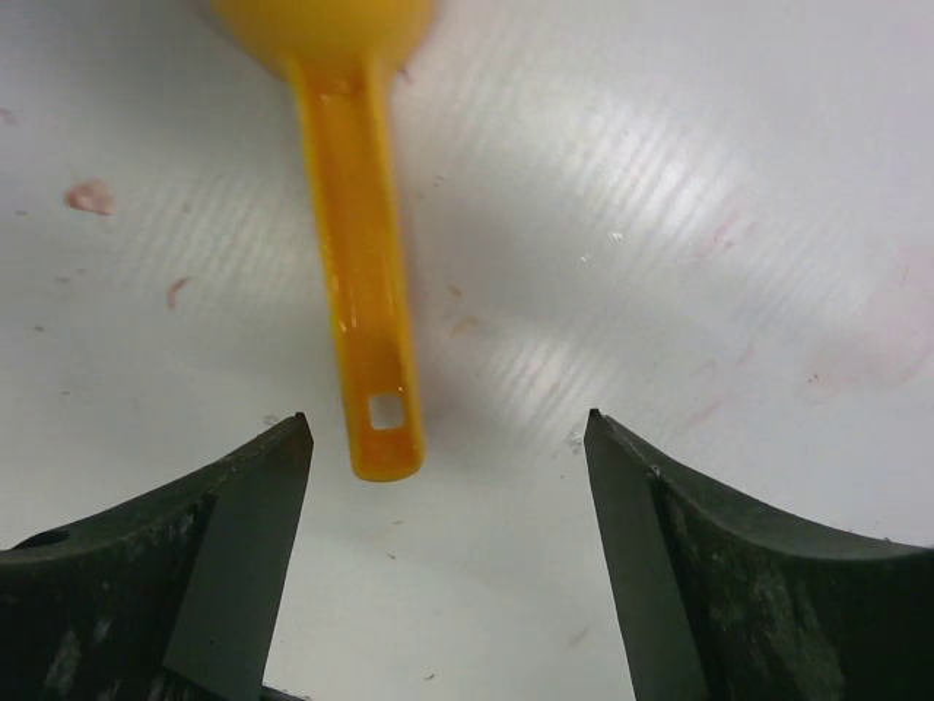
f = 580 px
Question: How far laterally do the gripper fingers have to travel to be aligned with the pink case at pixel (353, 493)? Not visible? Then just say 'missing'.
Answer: missing

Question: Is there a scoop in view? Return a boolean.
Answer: True

